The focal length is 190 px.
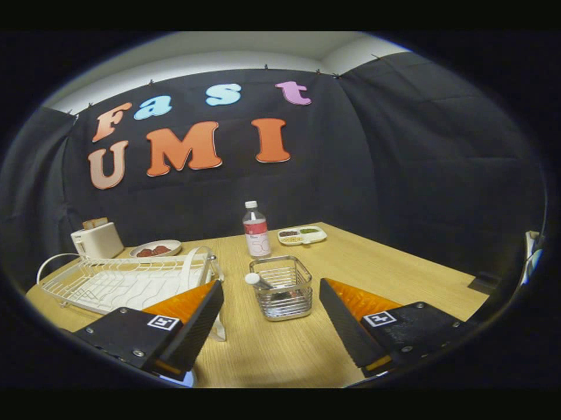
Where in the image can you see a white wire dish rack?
[118,283]

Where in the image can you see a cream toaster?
(96,240)

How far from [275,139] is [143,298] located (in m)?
0.806

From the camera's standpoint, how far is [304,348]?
16.8cm

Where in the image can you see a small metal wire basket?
[288,297]

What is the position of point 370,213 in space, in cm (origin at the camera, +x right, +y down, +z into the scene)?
(47.6, 1.5, 93.6)

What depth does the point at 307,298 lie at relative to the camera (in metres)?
0.228

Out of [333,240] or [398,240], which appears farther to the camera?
[398,240]

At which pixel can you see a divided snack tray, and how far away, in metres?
[301,235], 0.610 metres

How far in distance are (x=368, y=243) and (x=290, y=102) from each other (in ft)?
2.564

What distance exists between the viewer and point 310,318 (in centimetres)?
22.9

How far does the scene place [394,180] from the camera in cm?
79.8

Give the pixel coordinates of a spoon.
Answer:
(255, 279)

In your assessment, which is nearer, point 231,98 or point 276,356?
point 276,356

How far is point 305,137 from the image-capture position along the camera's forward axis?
0.823 meters

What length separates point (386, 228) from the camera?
0.870 metres

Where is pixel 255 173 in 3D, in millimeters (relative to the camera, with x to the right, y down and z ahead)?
(-102, -177, 787)

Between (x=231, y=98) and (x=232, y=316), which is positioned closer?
(x=232, y=316)

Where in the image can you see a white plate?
(156,255)

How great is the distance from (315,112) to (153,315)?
1.003 metres

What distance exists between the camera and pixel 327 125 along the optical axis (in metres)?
0.839

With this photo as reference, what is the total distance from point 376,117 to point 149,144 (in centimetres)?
110.2

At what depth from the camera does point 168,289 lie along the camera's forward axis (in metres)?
0.313
